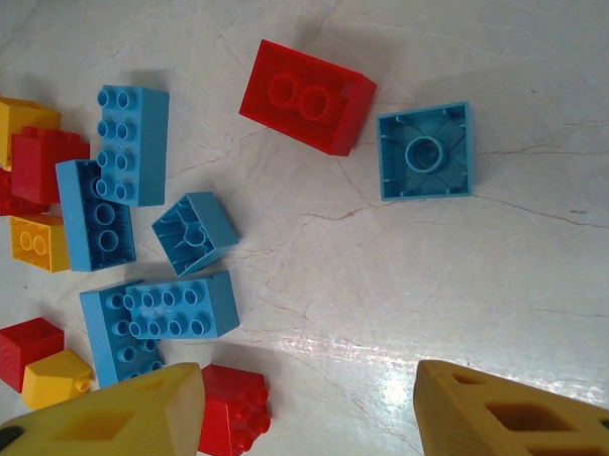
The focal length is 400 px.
Using pixel coordinates with the origin at the top-left corner, does the small red brick at column 235, row 414 have a larger x value than the upturned blue square brick at column 424, row 149?
no
Camera's view: is rightward or leftward the way to push the upturned blue square brick at column 424, row 149 so it ends up touching the red two-stud brick at column 307, row 95?
leftward
Calling sorted(objects, key=lambda o: o.y) on pixel coordinates with y pointing down, which is first, the small red brick at column 235, row 414 or the upturned blue square brick at column 424, row 149?
the upturned blue square brick
